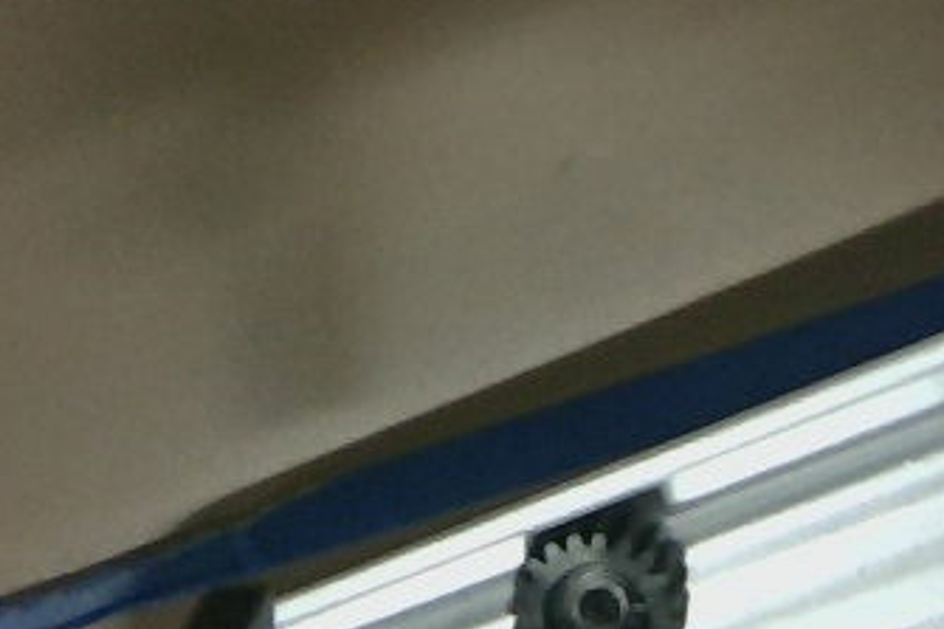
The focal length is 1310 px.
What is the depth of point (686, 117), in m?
0.16
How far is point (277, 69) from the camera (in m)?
0.16
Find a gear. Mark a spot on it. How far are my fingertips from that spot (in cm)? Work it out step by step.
Where the fingertips would meet: pixel (665, 610), depth ~ 16.0 cm
Gear: pixel (598, 605), depth ~ 16.4 cm
Forward = object depth - fingertip depth = 16.4 - 16.0 = 0.4 cm
Right of the fingertips ~ -0.8 cm
Down from the fingertips ~ 0.1 cm
Distance = sqrt(forward**2 + right**2 + down**2) = sqrt(0.4**2 + (-0.8)**2 + 0.1**2) = 0.9 cm
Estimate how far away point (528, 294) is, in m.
0.17
